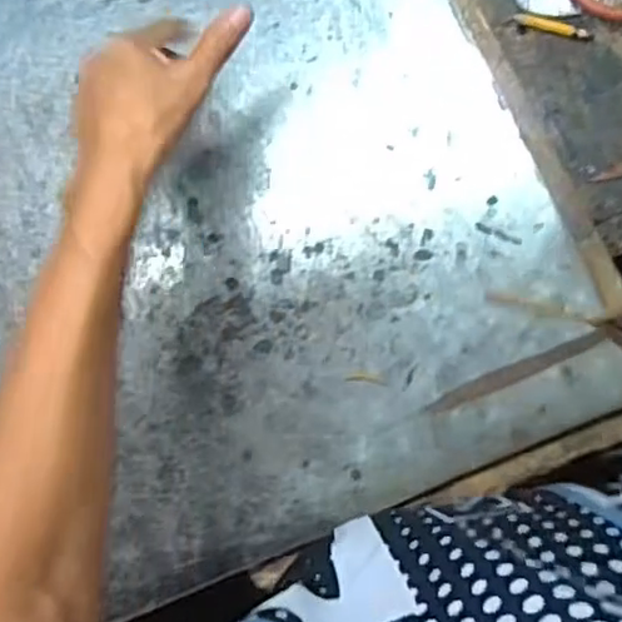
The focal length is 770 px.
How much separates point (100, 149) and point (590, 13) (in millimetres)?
380

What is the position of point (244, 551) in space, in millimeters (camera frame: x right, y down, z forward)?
(-44, 163, 551)

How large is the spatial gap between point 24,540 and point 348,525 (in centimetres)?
19.4

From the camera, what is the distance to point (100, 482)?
0.411 metres

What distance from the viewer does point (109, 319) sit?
42.9cm

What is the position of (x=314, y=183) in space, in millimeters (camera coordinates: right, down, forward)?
(3, -95, 562)

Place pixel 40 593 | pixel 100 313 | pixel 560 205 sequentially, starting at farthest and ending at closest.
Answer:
pixel 560 205 > pixel 100 313 > pixel 40 593

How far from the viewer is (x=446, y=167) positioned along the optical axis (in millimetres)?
545

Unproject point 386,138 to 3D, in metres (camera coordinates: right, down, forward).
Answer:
(0.055, -0.128, 0.553)

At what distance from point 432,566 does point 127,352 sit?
0.903 feet

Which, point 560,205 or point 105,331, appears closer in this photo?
point 105,331

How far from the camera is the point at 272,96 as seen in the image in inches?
22.39

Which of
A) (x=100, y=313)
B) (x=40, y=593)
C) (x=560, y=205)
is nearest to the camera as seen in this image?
(x=40, y=593)

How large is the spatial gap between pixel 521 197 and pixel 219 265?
0.731ft

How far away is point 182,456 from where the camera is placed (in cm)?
56.7

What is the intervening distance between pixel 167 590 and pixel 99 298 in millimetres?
243

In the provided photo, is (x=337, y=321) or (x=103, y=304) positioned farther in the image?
(x=337, y=321)

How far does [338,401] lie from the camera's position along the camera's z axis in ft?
1.805

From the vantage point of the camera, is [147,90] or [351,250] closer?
[147,90]

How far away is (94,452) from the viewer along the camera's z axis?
1.346 feet

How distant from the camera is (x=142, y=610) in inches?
22.21

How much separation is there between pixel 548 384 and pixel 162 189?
31.0 centimetres

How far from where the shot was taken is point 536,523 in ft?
1.403
